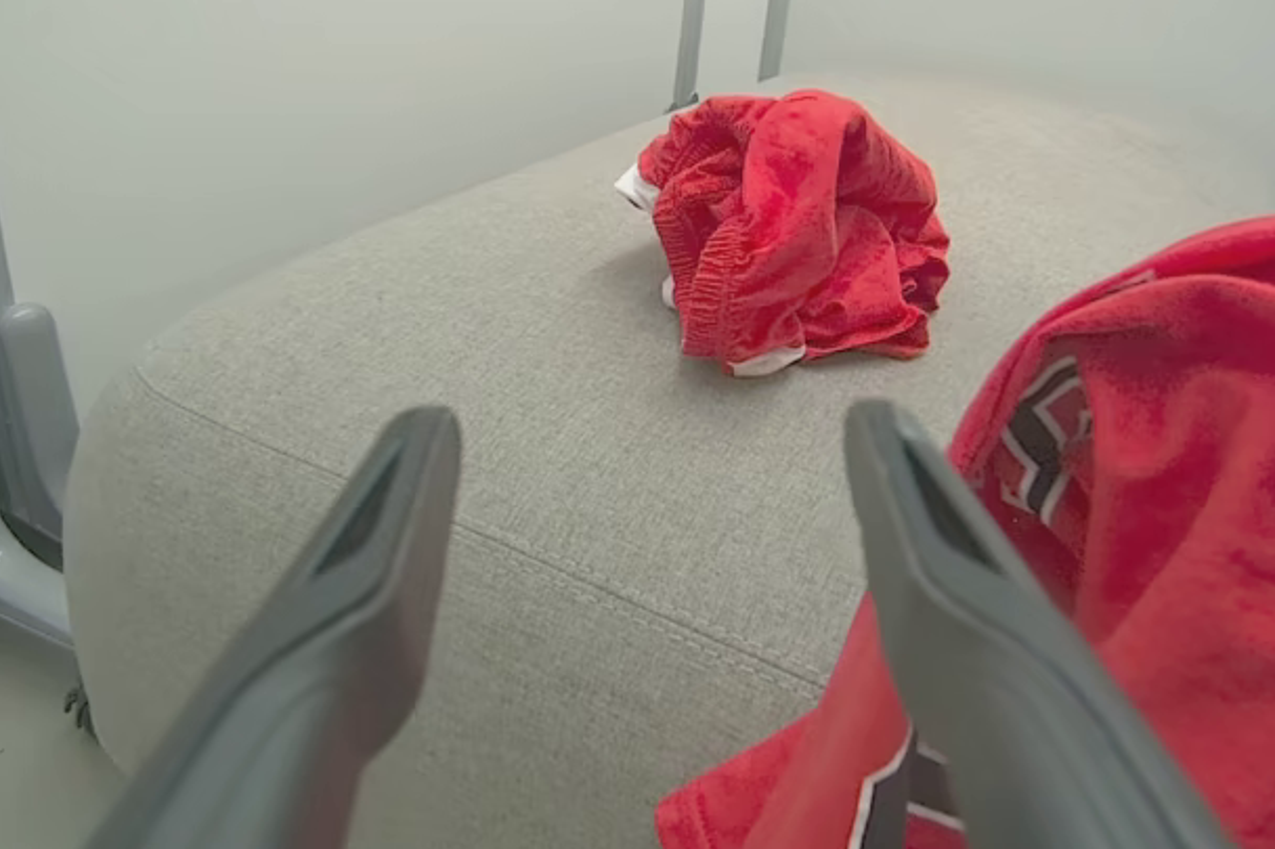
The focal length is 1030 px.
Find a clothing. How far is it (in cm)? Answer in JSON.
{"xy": [791, 198], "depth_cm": 40.5}
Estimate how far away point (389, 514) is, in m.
0.087
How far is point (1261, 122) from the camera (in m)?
1.199
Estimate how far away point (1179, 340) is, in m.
0.184
